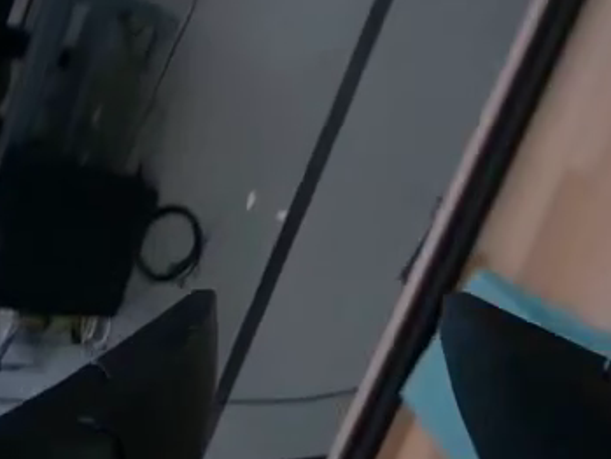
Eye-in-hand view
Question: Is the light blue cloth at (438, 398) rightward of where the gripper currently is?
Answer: yes

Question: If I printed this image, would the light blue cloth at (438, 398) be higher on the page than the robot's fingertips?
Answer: No.

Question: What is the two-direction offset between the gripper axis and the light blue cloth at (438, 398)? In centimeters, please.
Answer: Right by 10.8 centimeters, down by 21.0 centimeters.

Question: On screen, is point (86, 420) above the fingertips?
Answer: No.

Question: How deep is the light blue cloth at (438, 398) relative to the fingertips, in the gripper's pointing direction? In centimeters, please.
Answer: Roughly 25.3 centimeters.

